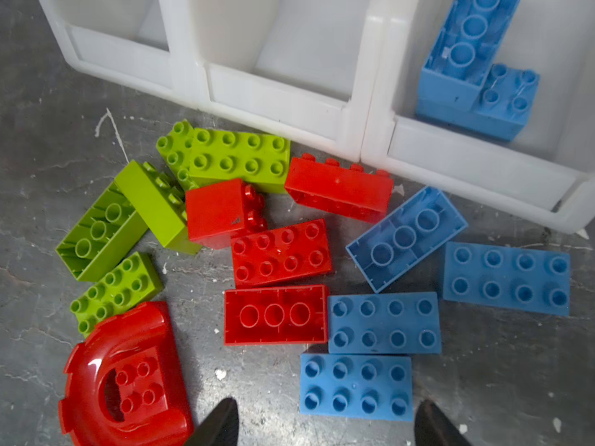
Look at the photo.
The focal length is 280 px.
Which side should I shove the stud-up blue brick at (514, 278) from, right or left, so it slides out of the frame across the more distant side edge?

Right

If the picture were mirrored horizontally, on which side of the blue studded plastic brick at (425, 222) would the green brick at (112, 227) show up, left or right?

Right

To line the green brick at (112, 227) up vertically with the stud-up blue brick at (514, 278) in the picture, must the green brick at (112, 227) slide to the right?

Yes

